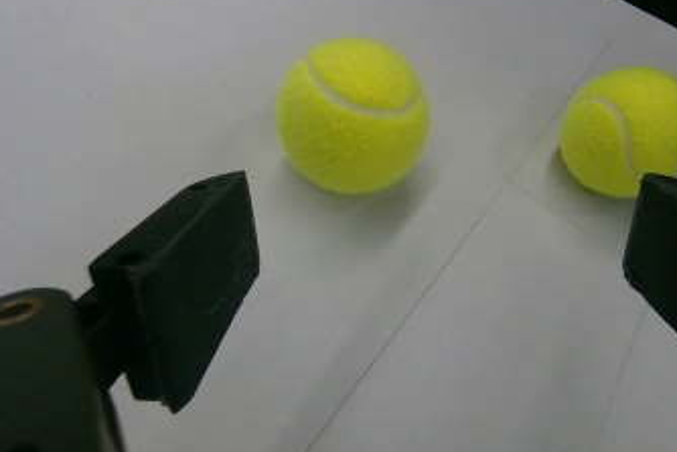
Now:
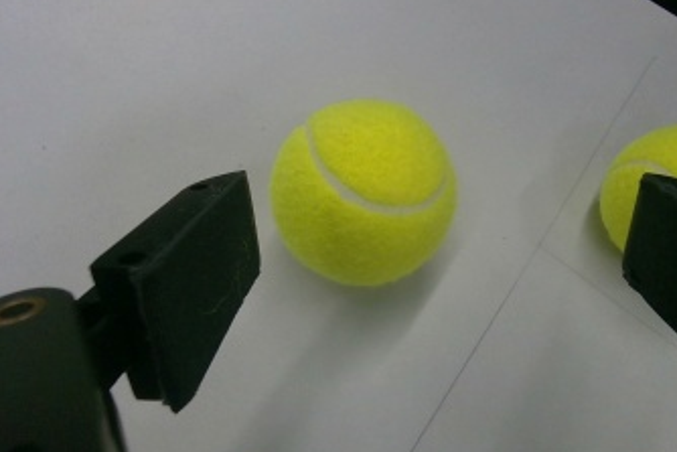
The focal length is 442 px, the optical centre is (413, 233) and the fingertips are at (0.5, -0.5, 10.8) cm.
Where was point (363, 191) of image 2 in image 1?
[350, 96]
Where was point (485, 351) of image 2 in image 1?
[460, 257]
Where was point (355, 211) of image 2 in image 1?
[344, 112]
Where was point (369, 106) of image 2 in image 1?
[356, 39]
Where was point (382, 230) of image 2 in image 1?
[365, 128]
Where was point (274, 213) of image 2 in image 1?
[279, 127]
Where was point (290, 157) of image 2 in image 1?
[292, 78]
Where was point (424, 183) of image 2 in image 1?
[400, 93]
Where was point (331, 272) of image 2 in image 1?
[324, 176]
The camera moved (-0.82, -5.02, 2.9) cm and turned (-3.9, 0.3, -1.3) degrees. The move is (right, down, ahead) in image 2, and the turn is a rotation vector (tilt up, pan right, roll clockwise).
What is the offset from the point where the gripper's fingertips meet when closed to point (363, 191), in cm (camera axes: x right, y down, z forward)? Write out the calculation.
Same point in image 1: (350, 96)
Lens distortion: small
Without the rotation = (350, 96) rotated by (3.9, -0.3, 1.3) degrees = (350, 61)
Shift in y = 61 - 191 = -130 px
Pixels from centre = 61 - 233 = -172 px
Depth = (focal length * move down - pixels from centre * move ahead) / shift = (442 * (-5.02) - (-172) * 2.9) / (-130) = (-2218.84 - (-498.8)) / (-130) = -1720.04 / (-130) = 13.2 cm
Right of the camera = (x - centre x) * depth / focal length = (363 - 413) * 13.2 / 442 = -1.5 cm
Down from the camera = (y - centre y) * depth / focal length = (191 - 233) * 13.2 / 442 = -1.3 cm
Offset = (right, down, depth) - fingertips = (-1.5, -1.3, 13.2) - (0.5, -0.5, 10.8) = (-2.0, -0.8, 2.4) cm
Is that point where the fingertips would close? no
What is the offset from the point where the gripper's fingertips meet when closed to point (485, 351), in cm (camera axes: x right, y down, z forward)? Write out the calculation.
Same point in image 1: (460, 257)
Lens distortion: small
Without the rotation = (460, 257) rotated by (3.9, -0.3, 1.3) degrees = (457, 228)
Shift in y = 228 - 351 = -123 px
Pixels from centre = 228 - 233 = -5 px
Depth = (focal length * move down - pixels from centre * move ahead) / shift = (442 * (-5.02) - (-5) * 2.9) / (-123) = (-2218.84 - (-14.5)) / (-123) = -2204.34 / (-123) = 17.9 cm
Right of the camera = (x - centre x) * depth / focal length = (485 - 413) * 17.9 / 442 = 2.9 cm
Down from the camera = (y - centre y) * depth / focal length = (351 - 233) * 17.9 / 442 = 4.8 cm
Offset = (right, down, depth) - fingertips = (2.9, 4.8, 17.9) - (0.5, -0.5, 10.8) = (2.4, 5.3, 7.1) cm
Is that point where the fingertips would close? no
